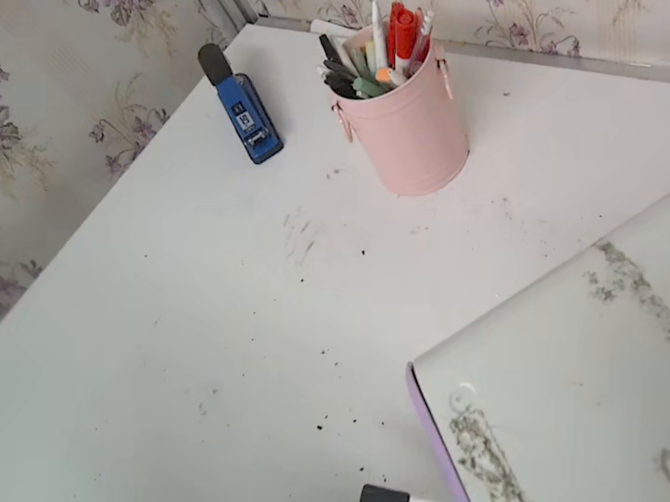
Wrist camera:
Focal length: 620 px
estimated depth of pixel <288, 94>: 73.2 cm.
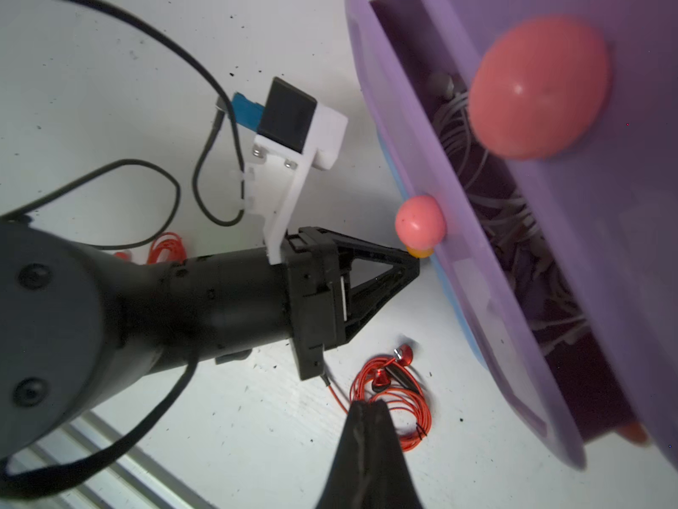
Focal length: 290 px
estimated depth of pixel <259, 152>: 15.9 cm.
